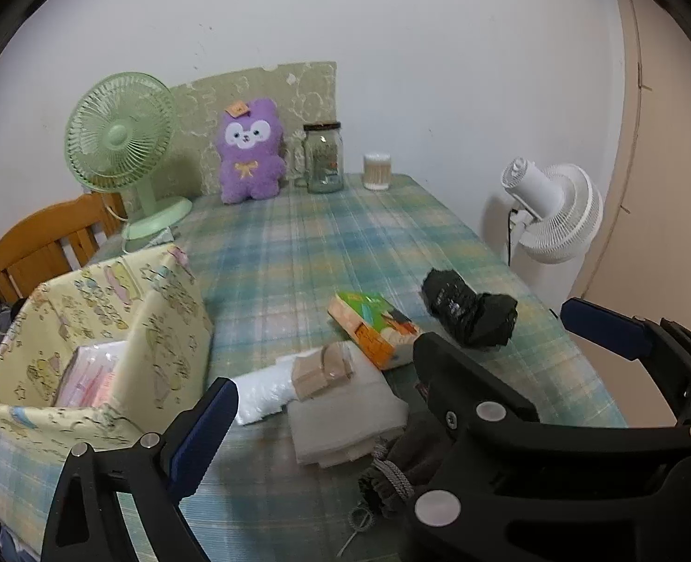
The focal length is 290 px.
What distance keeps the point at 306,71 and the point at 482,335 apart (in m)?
0.606

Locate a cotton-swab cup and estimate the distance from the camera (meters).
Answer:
[376, 172], 0.542 meters

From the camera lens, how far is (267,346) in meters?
0.244

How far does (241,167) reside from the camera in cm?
49.9

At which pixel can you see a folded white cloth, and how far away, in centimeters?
[346,408], 16.7 centimeters

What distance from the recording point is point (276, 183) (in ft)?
1.797

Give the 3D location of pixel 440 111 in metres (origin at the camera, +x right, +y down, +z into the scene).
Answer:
(0.230, -0.421, 0.590)

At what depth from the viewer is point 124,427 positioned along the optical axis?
89 mm

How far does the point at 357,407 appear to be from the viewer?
16.7 centimetres

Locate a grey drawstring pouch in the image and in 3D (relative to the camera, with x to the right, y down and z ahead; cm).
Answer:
[402, 469], at (3.0, 9.8, 12.5)

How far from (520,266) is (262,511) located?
1.083 meters

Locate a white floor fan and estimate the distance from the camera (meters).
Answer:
(551, 212), 0.560 meters

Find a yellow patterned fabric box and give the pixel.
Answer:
[113,329]

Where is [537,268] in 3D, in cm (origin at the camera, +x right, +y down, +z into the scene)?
(75.6, -6.1, 95.2)

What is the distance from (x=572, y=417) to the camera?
162 mm

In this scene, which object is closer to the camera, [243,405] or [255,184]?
[243,405]

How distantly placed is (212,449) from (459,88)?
79.3 cm

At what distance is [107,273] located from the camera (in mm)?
188

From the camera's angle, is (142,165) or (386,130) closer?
(142,165)

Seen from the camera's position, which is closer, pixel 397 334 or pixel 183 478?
pixel 183 478

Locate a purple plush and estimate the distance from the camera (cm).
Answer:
[251,154], 49.4 cm

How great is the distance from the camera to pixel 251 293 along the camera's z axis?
0.995 ft

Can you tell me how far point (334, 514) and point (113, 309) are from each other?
0.829ft
